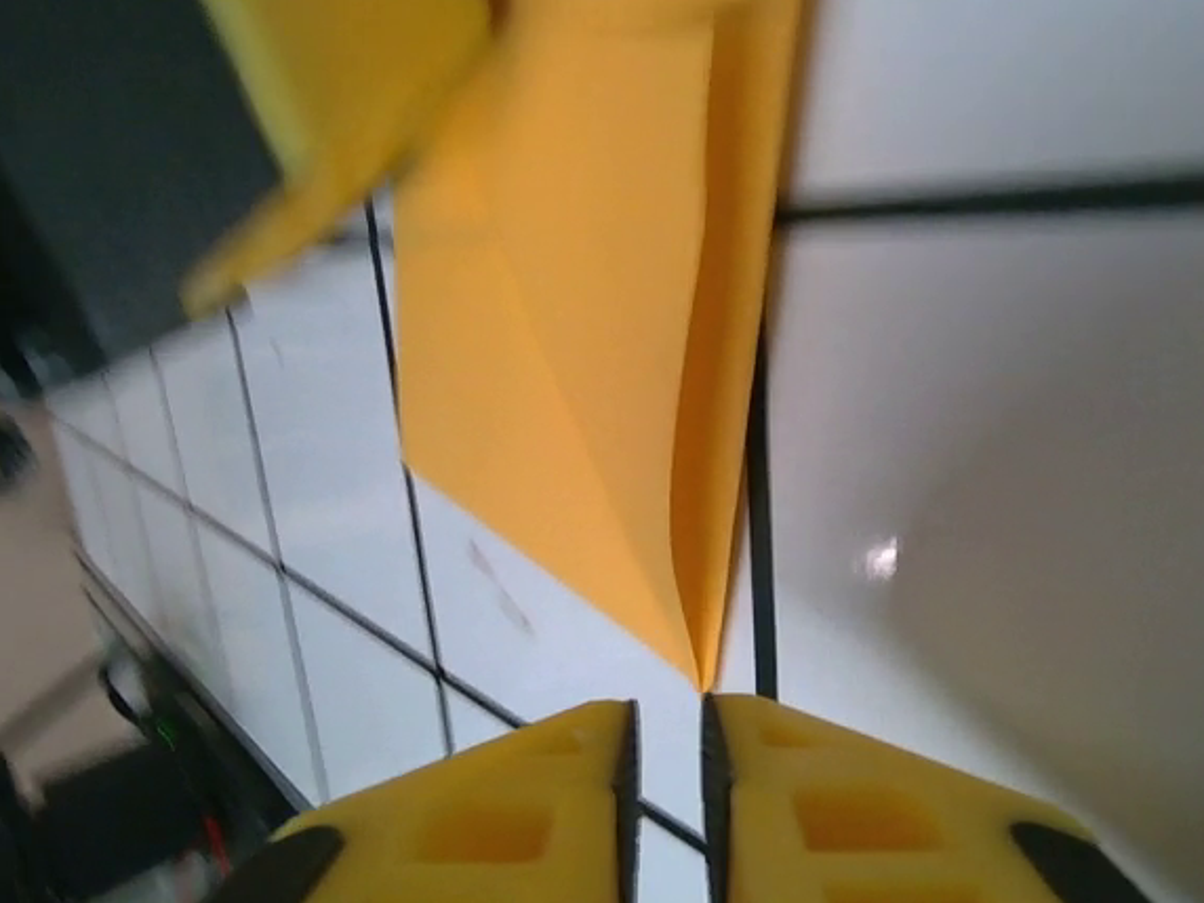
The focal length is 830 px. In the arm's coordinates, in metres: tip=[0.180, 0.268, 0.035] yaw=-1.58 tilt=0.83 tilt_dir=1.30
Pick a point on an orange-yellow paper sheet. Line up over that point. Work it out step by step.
Orange-yellow paper sheet: at (582, 217)
Spot straight below the gripper: (813, 653)
Offset right in the picture ≈ -0.039 m
Offset up in the picture ≈ 0.056 m
Picture right, in the arm's axes = (cos(yaw), sin(yaw)) = (cos(-1.58), sin(-1.58)) = (-0.009, -1.000)
Picture up, in the arm's axes = (-sin(yaw), cos(yaw)) = (1.000, -0.009)
Move = offset right × picture right + offset up × picture up = -0.039 × (-0.009, -1.000) + 0.056 × (1.000, -0.009) = (0.056, 0.038) m
New position = tip + move = (0.180, 0.268) + (0.056, 0.038) = (0.236, 0.306) m
Length of the move = √(0.056² + 0.038²) = 0.068 m
Lined up before the move (within 0.02 m)? 0.068 ≥ 0.02, so no
